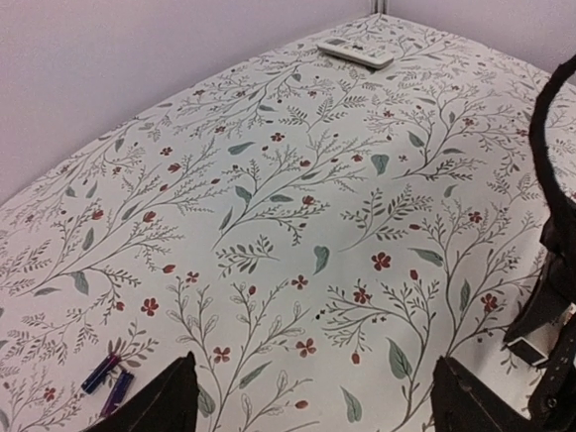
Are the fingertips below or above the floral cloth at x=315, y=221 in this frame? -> below
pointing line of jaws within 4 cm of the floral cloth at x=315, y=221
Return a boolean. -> false
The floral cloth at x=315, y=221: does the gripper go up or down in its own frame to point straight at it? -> down
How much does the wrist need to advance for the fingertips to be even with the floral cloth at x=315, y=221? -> 20.6 cm
